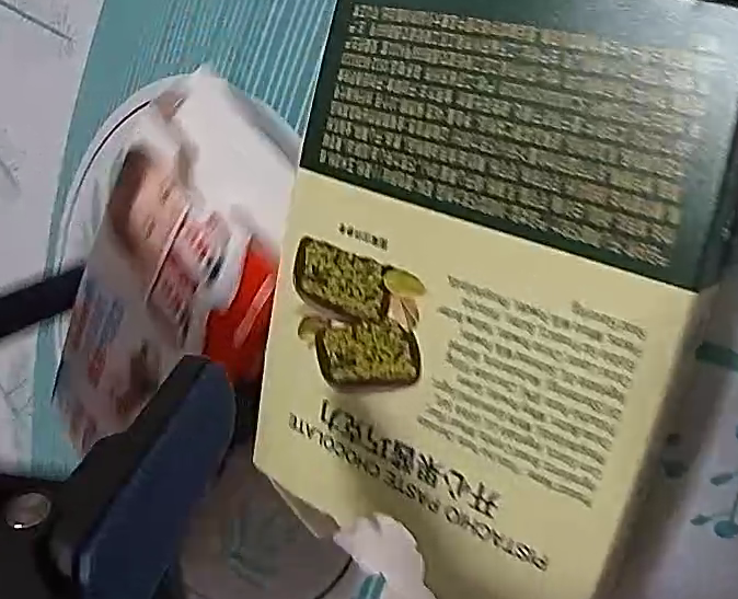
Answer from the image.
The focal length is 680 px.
Please report the distance between the lens and the spot at pixel 266,265. -> Approximately 0.169 m
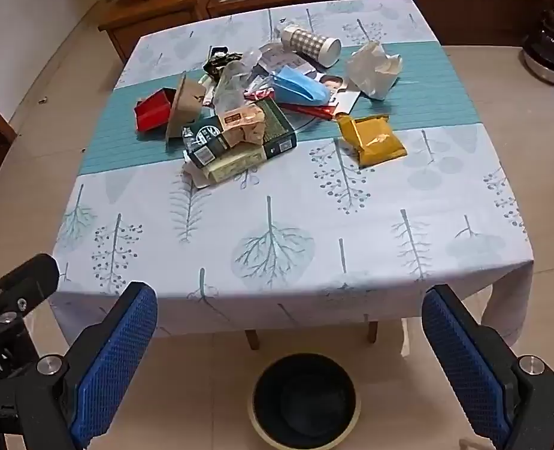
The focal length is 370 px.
Please report the distance between the lens and the checked cup at 315,45. -> Approximately 0.566 m
